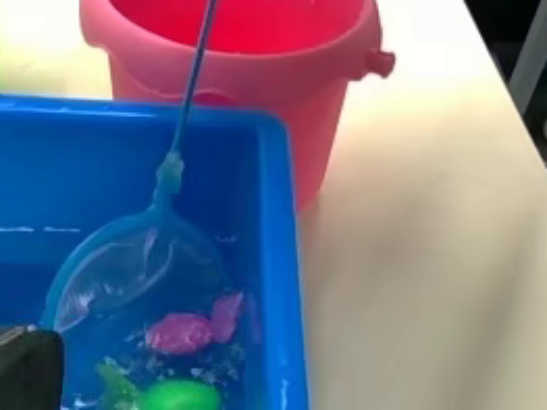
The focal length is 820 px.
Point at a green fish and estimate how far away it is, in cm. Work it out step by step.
Pixel: (167, 404)
Endpoints: (105, 408), (216, 393)
Span in the image = sqrt((216 - 105)^2 + (408 - 393)^2) = 112 px
Actual span: about 3.2 cm
Distance = focal length * actual span / span in the image = 820 * 3.2 / 112 = 23.4 cm
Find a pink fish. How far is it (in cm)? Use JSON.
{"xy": [190, 329], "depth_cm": 24.7}
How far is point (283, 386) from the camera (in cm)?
18.7
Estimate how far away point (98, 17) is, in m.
0.268
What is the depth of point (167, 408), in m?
0.232
